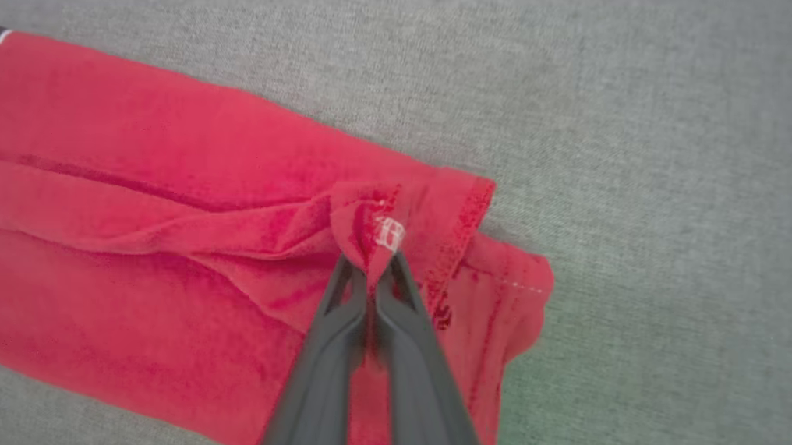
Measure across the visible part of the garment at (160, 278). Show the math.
Real size ≈ 12.6 cm
Opposite edges: (117, 404), (228, 88)
Size in the image = sqrt((228 - 117)^2 + (404 - 88)^2) = 335 px
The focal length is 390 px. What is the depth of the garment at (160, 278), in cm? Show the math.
Distance from the camera = focal length * real size / size in the image = 390 * 12.6 / 335 = 14.7 cm
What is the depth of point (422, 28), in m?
0.16
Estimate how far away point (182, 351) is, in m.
0.14
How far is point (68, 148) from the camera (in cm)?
15.2
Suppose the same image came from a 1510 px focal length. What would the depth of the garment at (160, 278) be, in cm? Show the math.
Distance from the camera = focal length * real size / size in the image = 1510 * 12.6 / 335 = 56.8 cm
